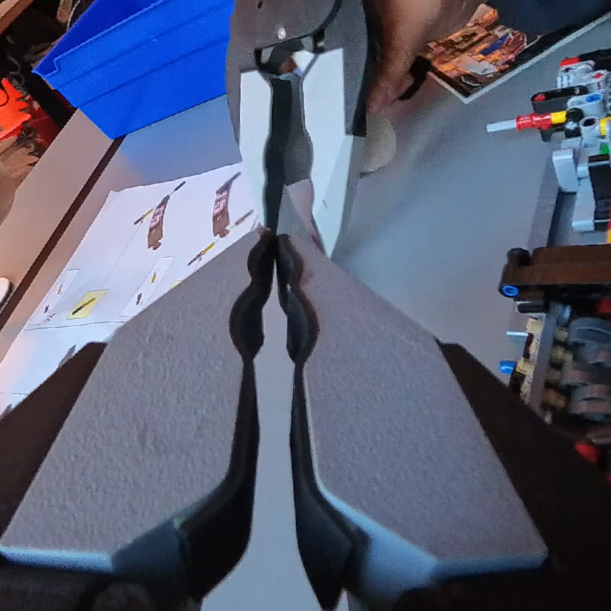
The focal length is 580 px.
From where this photo was taken, how far away is the spot at (x=109, y=181) in inches? Round it. Answer in JSON.
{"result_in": 22}
The spot at (x=163, y=58) — depth in inches? Round it. Answer in JSON.
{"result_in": 20}
how much behind the spot at (x=577, y=463) is the spot at (x=155, y=49)
In inches, please. Round it. Answer in JSON.
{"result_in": 17}
Which of the spot at (x=533, y=332) and the spot at (x=180, y=109) is at the greater distance from the camera? Answer in JSON.
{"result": "spot at (x=180, y=109)"}
What's the camera's distance to the spot at (x=251, y=436) in inches? Round it. Answer in JSON.
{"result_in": 3}
Measure the spot at (x=533, y=332) to the spot at (x=577, y=463), straight line. In inches, please. Round it. Answer in JSON.
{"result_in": 5}
